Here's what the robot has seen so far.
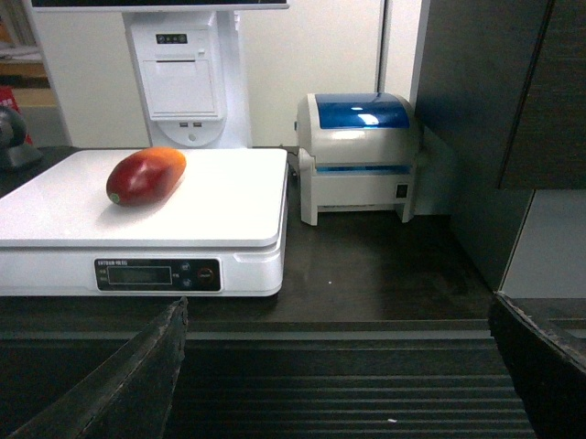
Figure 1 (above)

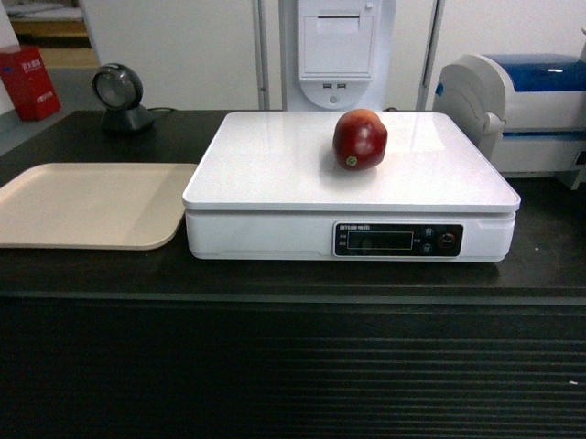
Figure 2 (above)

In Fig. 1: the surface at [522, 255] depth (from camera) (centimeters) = 38.1
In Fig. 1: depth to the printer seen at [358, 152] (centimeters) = 50.2
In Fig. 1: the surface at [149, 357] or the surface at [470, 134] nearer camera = surface at [149, 357]
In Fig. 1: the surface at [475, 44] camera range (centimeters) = 33.2
